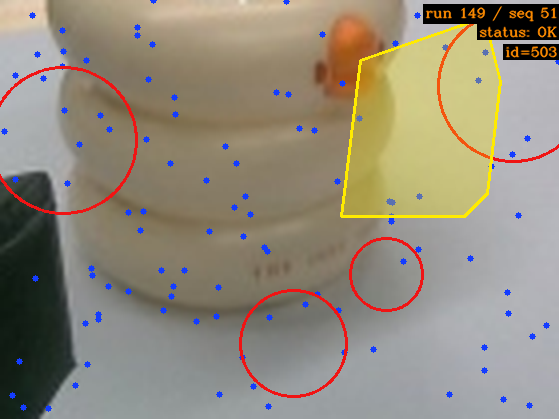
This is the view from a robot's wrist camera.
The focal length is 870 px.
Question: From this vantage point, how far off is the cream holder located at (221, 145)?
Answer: 23.4 cm

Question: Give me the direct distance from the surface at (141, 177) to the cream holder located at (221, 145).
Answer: 2.5 cm

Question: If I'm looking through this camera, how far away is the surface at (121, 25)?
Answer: 22.3 cm

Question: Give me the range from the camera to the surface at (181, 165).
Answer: 23.7 cm

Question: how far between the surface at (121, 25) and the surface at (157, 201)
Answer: 5.0 cm

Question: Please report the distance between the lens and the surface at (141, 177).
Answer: 24.2 cm

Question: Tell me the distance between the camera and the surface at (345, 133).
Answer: 24.3 cm

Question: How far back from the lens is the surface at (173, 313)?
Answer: 27.0 cm

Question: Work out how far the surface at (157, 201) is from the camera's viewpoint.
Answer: 24.5 cm

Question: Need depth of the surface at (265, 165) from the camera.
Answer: 23.6 cm

